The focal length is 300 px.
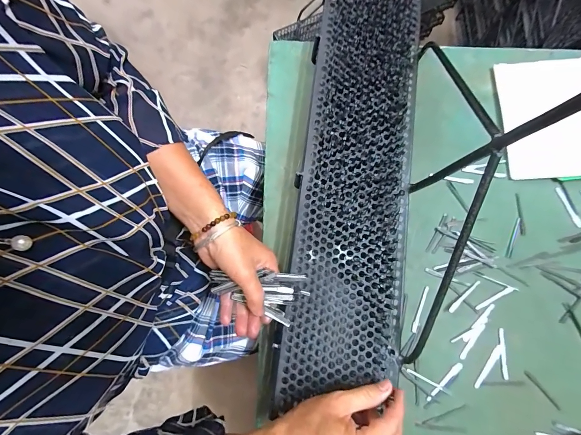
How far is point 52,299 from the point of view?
0.205m

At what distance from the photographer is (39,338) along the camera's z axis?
0.650 ft

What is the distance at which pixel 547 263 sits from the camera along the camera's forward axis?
1.484 feet

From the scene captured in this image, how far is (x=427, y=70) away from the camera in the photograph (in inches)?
18.88

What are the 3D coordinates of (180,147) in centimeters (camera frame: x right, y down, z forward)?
(-12.1, -7.7, 32.7)

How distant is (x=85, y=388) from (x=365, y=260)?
0.301m

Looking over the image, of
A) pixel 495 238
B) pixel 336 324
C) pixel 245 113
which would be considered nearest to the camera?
pixel 336 324

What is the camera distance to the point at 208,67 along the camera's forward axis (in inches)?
47.99

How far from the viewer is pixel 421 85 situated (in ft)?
1.627

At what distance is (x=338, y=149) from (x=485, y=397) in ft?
1.321

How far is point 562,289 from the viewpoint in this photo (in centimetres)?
44.5

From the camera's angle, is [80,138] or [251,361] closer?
[80,138]

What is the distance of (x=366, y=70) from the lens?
16.23 inches

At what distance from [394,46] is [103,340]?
485 mm

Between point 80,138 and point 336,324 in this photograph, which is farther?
point 336,324

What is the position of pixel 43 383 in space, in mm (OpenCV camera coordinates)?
(-169, 113, 203)

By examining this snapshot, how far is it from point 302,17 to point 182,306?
96.7 centimetres

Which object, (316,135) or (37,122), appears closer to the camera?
(37,122)

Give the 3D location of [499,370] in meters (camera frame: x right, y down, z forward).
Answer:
(0.297, 0.218, 0.424)

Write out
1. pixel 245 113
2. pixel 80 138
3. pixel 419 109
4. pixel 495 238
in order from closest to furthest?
1. pixel 80 138
2. pixel 495 238
3. pixel 419 109
4. pixel 245 113

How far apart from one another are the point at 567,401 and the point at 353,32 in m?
0.603

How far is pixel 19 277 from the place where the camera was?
187mm

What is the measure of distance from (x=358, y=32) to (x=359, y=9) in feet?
0.123
